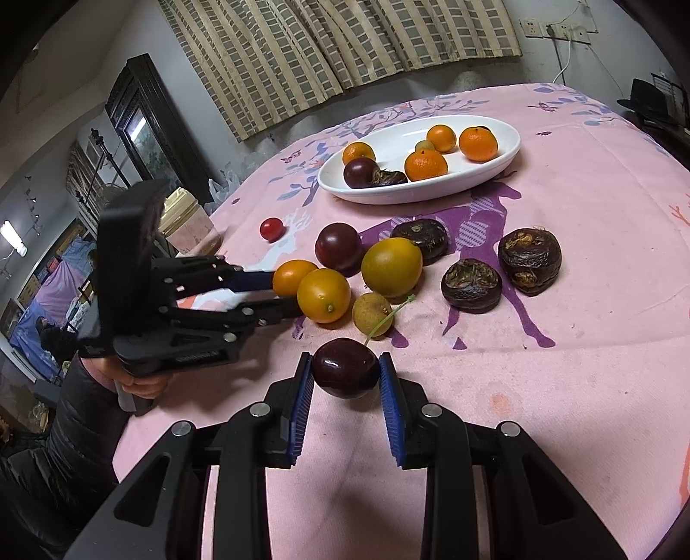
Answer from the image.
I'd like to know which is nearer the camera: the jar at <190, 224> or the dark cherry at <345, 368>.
The dark cherry
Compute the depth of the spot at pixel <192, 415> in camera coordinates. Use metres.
0.178 m
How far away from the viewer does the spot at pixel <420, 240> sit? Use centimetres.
17.7 cm
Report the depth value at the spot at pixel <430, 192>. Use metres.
0.208 m
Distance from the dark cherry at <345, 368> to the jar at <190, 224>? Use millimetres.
373 mm
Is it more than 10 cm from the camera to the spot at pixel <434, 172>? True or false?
True
